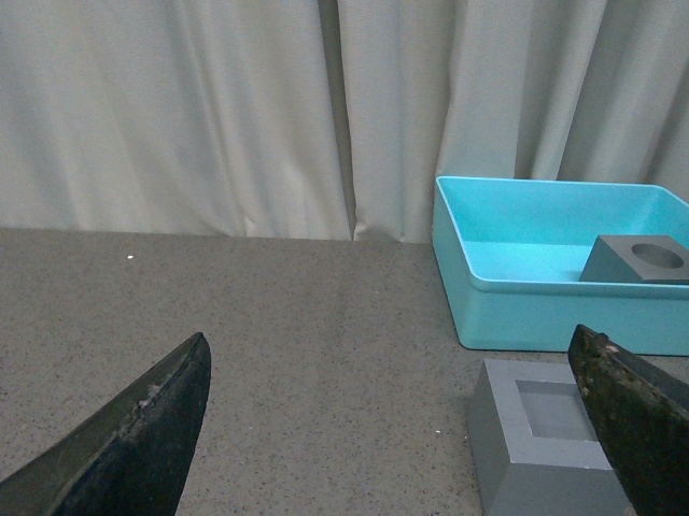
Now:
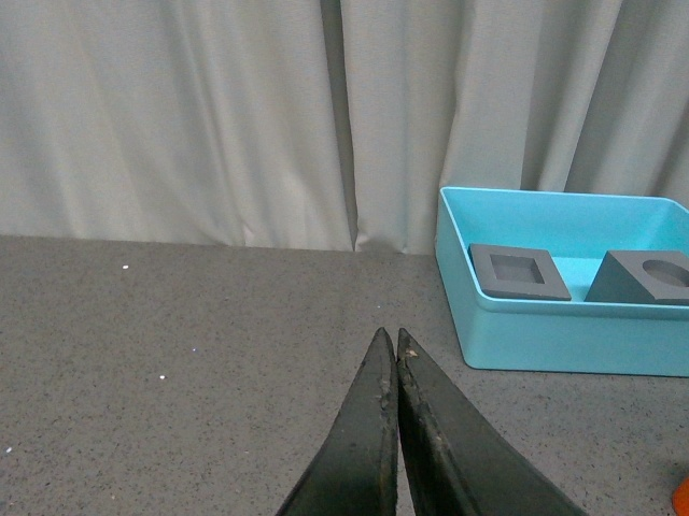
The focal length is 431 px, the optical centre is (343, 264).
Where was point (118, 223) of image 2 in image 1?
[123, 214]
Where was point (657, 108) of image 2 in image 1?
[645, 97]
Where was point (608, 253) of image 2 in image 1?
[599, 237]
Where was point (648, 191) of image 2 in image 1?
[640, 178]
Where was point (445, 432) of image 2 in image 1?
on the gripper
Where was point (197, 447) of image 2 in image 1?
[203, 423]
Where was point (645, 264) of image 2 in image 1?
[634, 248]
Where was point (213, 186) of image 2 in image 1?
[215, 178]
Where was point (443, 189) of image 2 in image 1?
[438, 179]
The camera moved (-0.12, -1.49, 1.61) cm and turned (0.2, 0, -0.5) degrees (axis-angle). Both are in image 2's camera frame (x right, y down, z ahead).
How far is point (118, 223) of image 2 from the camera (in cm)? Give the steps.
Match in image 1: (123, 214)
Lens distortion: small
Corrected for the turn = (123, 214) rotated by (-0.2, 0, 0.5) degrees = (124, 214)
Disparity in y = 214 - 223 = -9 px, too small to triangulate
Depth by eye ~ 64.1 cm
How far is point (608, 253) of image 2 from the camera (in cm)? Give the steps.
Match in image 1: (599, 237)
Lens distortion: small
Corrected for the turn = (599, 237) rotated by (-0.2, 0, 0.5) degrees = (599, 241)
Disparity in y = 241 - 253 = -12 px
Pixels from centre = 241 - 264 = -23 px
Depth = (focal length * move down - pixels from centre * move ahead) / disparity = (431 * (-1.49) - (-23) * 1.61) / (-12) = (-642.19 - (-37.03)) / (-12) = -605.16 / (-12) = 50.4 cm
